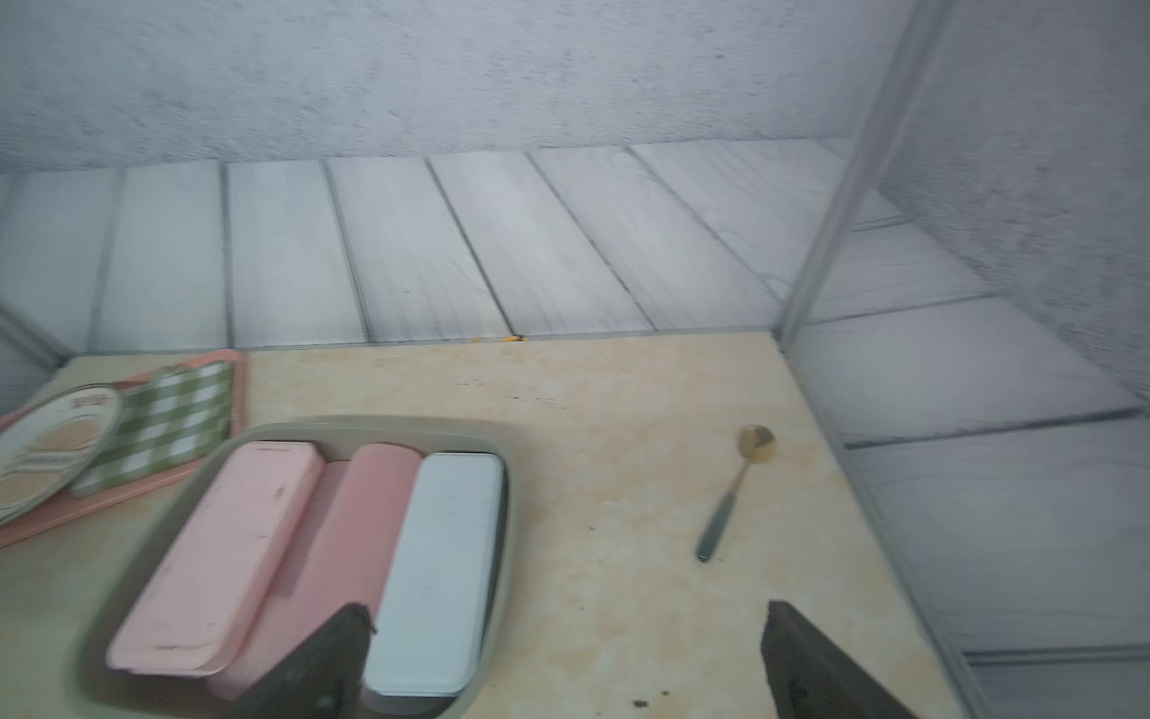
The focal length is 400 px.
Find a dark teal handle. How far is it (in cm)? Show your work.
Location: (716, 525)
Opposite edges: (700, 561), (731, 491)
Size in pixels = √((731 − 700)² + (561 − 491)²) = 77 px
Actual size ≈ 8.3 cm
Distance from the camera = focal length × actual size / size in pixels = 400 × 8.3 / 77 = 43.1 cm
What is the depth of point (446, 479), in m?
0.419
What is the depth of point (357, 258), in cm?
57.4
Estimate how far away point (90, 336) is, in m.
0.623
